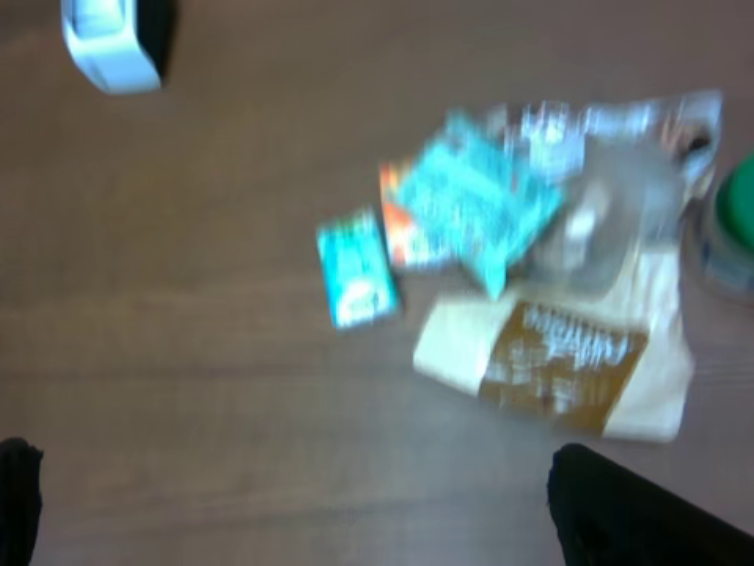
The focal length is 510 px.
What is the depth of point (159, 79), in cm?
53.8
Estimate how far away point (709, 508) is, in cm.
28.8
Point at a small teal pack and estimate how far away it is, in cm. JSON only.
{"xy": [351, 246], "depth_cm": 38.3}
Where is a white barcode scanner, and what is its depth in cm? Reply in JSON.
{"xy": [117, 30], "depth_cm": 48.9}
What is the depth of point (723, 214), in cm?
25.9
